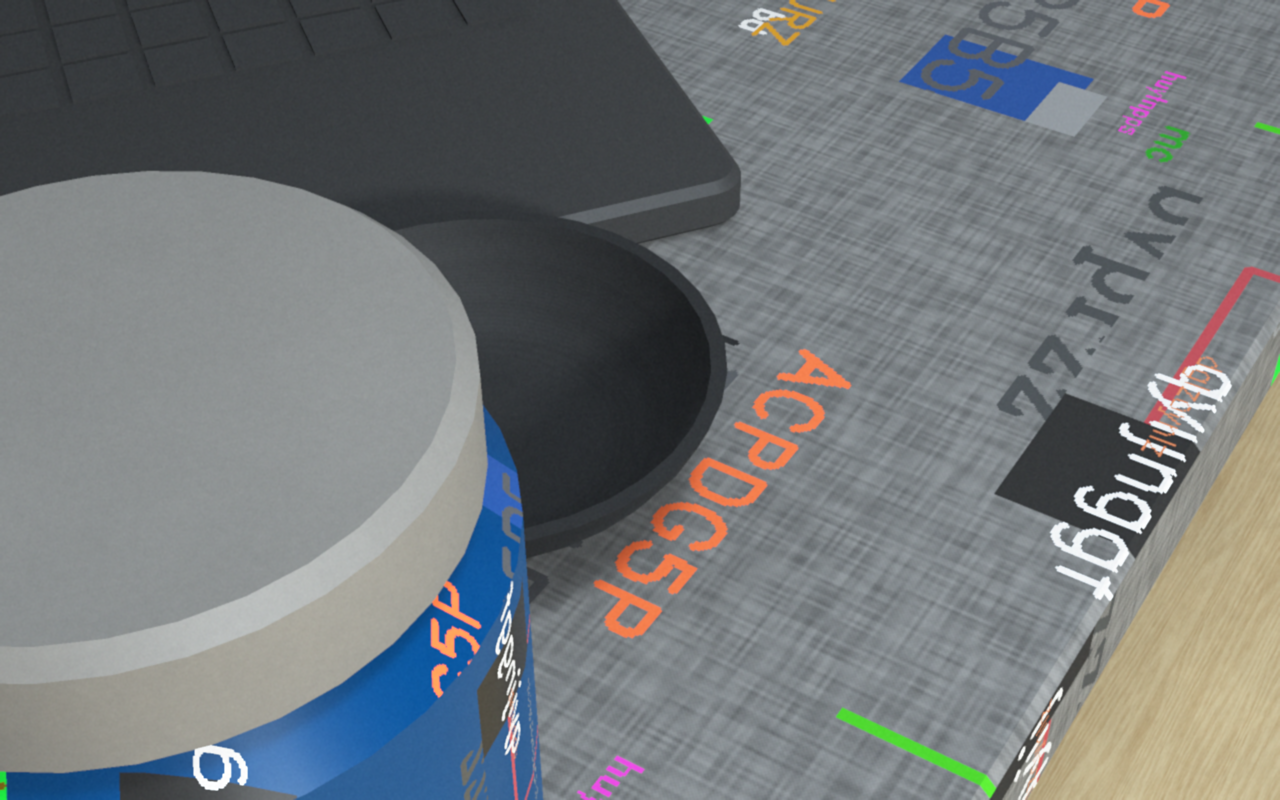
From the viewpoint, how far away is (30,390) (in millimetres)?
169

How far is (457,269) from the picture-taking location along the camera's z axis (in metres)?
0.387

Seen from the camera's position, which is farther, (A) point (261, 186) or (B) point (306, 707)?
(A) point (261, 186)

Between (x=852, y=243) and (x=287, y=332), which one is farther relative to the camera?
(x=852, y=243)

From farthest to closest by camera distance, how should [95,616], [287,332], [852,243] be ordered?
[852,243], [287,332], [95,616]

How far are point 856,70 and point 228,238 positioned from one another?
30.6 centimetres

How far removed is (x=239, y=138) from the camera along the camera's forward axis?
428mm

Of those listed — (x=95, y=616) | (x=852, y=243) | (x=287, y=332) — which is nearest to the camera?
(x=95, y=616)

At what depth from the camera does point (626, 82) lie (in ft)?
1.457

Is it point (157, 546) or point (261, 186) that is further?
point (261, 186)

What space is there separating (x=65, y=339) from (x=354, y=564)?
0.131 ft

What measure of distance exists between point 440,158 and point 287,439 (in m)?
0.265

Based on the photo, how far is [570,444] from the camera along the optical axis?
0.363 metres

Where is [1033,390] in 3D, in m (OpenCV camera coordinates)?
(0.078, -0.002, 0.379)

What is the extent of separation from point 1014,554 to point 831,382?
0.185ft

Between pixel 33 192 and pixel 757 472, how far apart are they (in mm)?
194

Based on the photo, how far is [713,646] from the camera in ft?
1.083

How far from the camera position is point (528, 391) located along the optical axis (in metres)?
0.375

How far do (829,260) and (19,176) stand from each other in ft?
0.586

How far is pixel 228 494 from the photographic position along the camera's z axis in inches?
6.24

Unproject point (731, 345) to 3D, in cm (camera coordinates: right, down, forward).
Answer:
(1.9, -1.1, 39.1)

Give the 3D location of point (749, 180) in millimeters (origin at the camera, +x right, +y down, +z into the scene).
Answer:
(25, -50, 435)

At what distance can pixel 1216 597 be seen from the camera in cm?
116.7
